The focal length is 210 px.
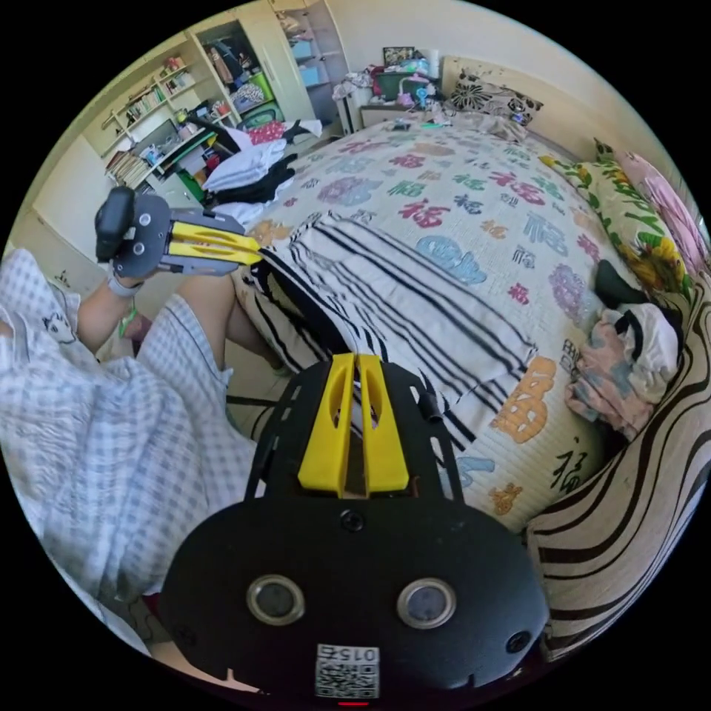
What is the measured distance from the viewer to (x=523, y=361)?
0.259m

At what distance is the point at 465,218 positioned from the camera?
349 mm

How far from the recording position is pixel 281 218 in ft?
1.480

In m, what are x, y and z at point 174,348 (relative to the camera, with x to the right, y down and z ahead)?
(-0.300, -0.023, 0.264)

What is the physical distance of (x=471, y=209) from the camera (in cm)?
35.4

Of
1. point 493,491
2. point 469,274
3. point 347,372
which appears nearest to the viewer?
point 347,372

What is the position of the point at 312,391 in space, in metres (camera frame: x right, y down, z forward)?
(-0.020, 0.013, 0.091)

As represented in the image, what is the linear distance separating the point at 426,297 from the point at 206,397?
15.04 inches

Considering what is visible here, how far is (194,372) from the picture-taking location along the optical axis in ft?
0.909

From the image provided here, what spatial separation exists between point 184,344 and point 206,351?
4.5cm

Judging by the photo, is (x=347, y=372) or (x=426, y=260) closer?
(x=347, y=372)

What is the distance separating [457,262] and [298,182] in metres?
0.569

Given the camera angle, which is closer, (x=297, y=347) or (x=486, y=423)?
(x=486, y=423)

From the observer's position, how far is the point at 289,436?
0.236 ft

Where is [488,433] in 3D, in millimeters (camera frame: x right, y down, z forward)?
(181, 98, 244)

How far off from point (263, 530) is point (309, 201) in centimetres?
64.0

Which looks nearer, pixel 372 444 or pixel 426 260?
pixel 372 444

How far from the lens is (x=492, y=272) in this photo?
307 millimetres

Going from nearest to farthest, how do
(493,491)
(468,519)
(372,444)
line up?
(468,519), (372,444), (493,491)

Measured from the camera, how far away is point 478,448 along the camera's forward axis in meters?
0.241

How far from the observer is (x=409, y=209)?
380mm

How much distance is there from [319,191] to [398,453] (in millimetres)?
653

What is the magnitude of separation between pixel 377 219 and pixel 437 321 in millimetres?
269
